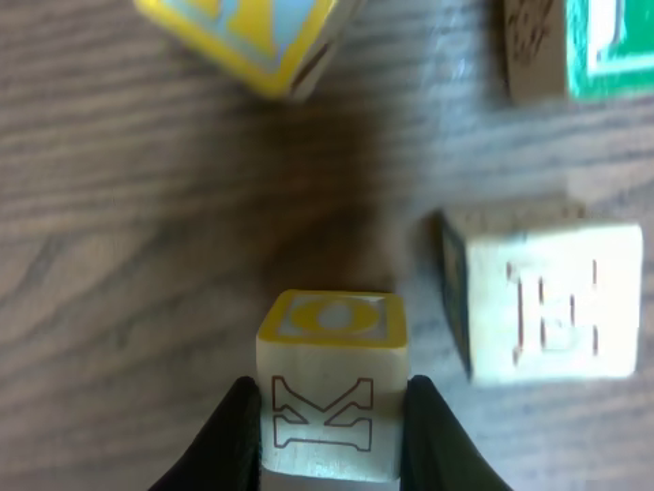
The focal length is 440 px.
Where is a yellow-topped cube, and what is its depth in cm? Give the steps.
Position in the image: (331, 334)
Edge pixels: (259, 383), (405, 388)
Size in pixels = sqrt((405 - 259)^2 + (388 - 383)^2) = 146 px
Actual size ≈ 2.8 cm
Depth = focal length * actual size / size in pixels = 440 * 2.8 / 146 = 8.4 cm
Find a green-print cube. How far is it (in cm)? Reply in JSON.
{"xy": [592, 48], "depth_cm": 6.7}
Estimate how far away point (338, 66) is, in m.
0.100
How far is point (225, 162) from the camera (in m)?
0.109
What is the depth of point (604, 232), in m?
0.076
